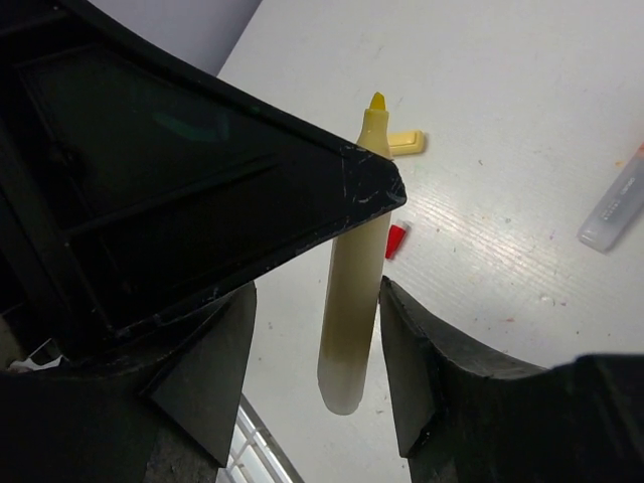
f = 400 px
<question>In this photo, which way must the yellow cap at (x=408, y=143) travel vertically to reach the marker at (x=352, y=302): up or down?</question>
<answer>Down.</answer>
<question>quick one: does the yellow cap at (x=408, y=143) have to move left or right to line up with the gripper?</question>
<answer>Left.</answer>
<question>Compared to the red cap at (x=397, y=239), is the yellow cap at (x=408, y=143) down or up on screen?</question>
<answer>Up.</answer>
